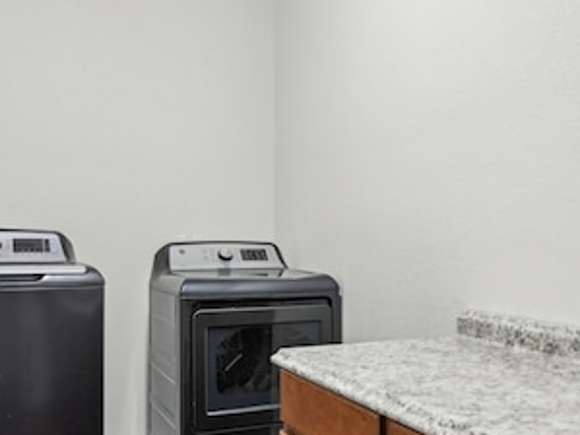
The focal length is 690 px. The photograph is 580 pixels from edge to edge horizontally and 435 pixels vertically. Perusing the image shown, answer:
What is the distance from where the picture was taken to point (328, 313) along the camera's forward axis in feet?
9.01

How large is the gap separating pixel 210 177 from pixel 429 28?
1569 millimetres

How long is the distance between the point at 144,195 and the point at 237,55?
0.85 meters

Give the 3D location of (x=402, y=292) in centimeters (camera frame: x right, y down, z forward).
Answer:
(40, 26, 236)

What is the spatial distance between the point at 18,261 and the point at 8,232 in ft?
0.87

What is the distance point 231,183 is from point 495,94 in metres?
1.84

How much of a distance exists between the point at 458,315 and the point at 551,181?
1.70ft

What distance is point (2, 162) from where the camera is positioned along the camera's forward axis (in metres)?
3.13

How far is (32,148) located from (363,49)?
5.07 ft

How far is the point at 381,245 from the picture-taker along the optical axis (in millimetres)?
2513

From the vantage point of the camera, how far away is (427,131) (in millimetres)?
2206

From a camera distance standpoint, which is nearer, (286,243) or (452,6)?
(452,6)

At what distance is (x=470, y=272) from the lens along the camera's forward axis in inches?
78.0

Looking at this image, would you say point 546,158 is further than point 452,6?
No

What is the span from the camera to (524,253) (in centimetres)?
176

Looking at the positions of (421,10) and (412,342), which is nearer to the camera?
(412,342)

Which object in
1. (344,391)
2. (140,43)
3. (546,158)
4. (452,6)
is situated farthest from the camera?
(140,43)

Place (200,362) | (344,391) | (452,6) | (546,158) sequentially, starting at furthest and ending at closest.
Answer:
1. (200,362)
2. (452,6)
3. (546,158)
4. (344,391)

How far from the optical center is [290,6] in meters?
3.40

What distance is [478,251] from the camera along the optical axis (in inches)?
76.7

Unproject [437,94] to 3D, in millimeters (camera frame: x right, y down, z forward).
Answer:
(469, -388, 2154)

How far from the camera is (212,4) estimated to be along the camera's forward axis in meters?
3.50

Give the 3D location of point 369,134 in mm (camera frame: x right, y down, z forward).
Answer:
(305, -309, 2593)
